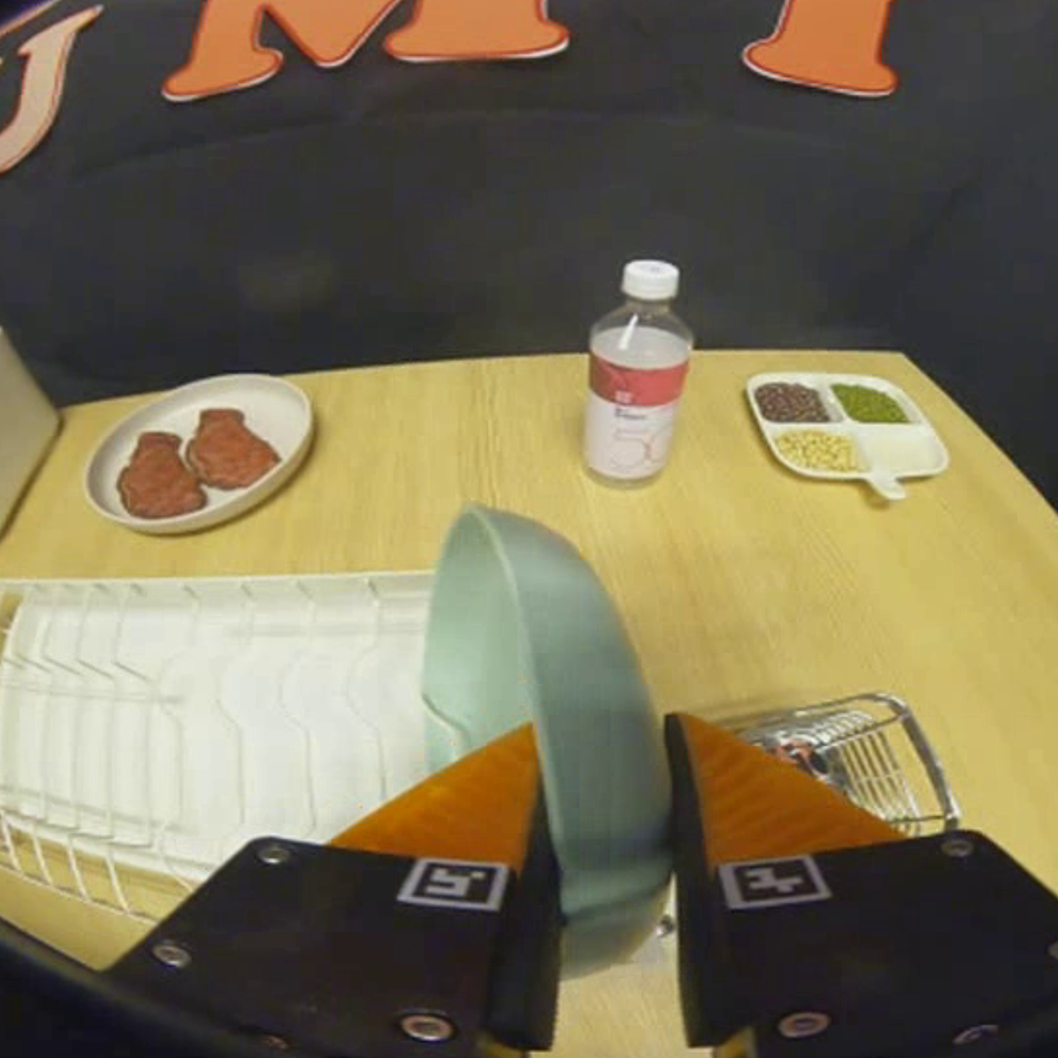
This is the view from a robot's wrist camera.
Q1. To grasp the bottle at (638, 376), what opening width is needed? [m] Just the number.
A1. 0.061

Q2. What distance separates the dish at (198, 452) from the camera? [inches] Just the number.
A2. 16.9

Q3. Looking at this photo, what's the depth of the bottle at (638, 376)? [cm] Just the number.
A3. 37.7

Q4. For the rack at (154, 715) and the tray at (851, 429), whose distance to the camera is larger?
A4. tray

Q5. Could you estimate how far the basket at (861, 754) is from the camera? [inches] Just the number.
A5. 11.3

